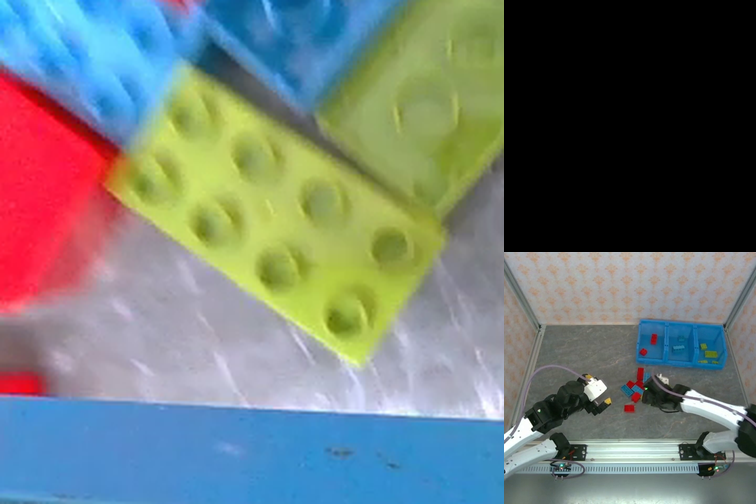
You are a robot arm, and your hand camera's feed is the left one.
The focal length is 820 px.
Is the breadth of the loose lime green bricks located at (282, 210) smaller than 1.5 centimetres? Write 1 for yes and 0 for no.
Answer:
0
Which of the loose lime green bricks located at (282, 210) or the light blue studded brick located at (230, 483) is the shorter distance from the camera? Reply in plain English.
Answer:
The light blue studded brick.
Can you estimate how far the loose lime green bricks located at (282, 210) is from the light blue studded brick located at (230, 483)? (Unit: centimeters) Reply in plain English.
Answer:
Around 9.6 centimetres.
Can you estimate how long the loose lime green bricks located at (282, 210) is? (Unit: centimeters) Reply in plain English.
Answer:
About 6.2 centimetres, I think.
